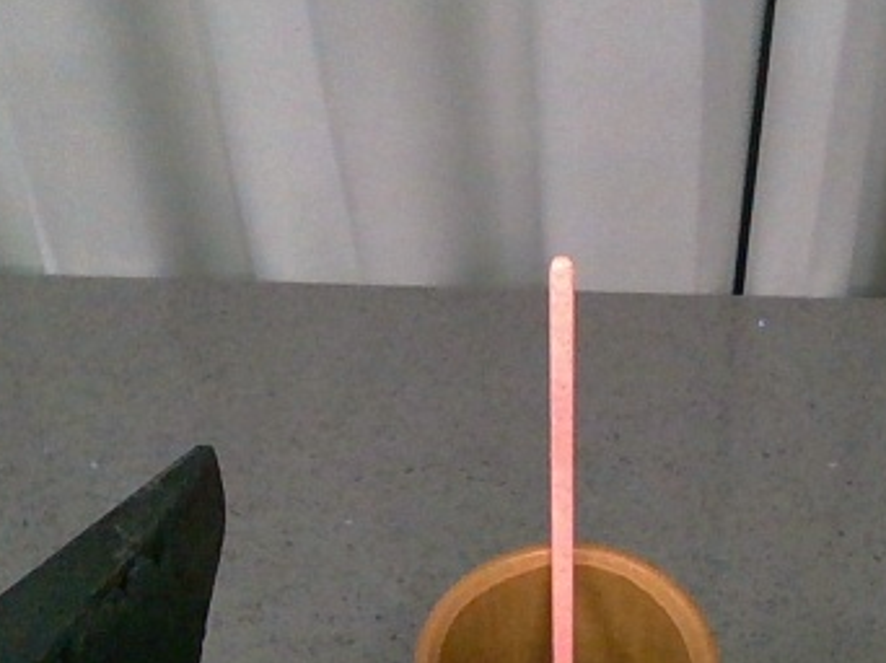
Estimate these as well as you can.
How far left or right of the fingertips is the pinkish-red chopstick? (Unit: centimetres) Left by 0.3 centimetres
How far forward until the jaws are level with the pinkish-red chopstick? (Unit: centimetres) 17.2 centimetres
